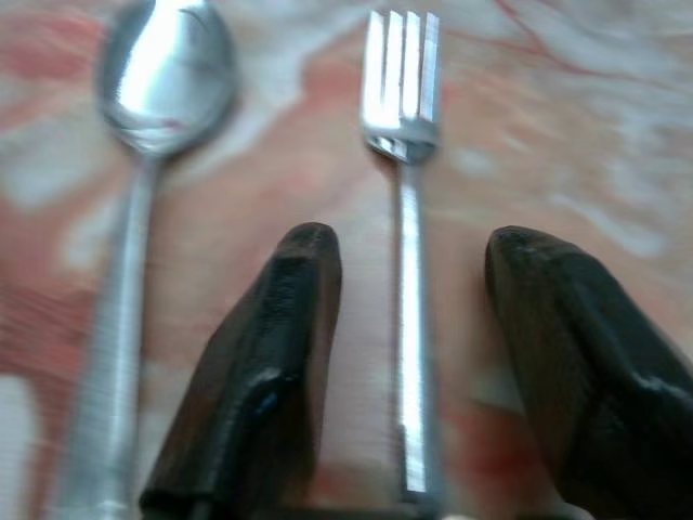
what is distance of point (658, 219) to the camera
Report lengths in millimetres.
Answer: Approximately 124 millimetres.
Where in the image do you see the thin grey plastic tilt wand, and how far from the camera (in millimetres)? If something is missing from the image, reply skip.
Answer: skip
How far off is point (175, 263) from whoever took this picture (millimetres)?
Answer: 104 millimetres, roughly.
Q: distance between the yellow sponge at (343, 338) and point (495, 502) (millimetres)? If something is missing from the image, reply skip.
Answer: skip
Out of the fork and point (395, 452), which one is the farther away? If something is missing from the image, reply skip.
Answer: the fork
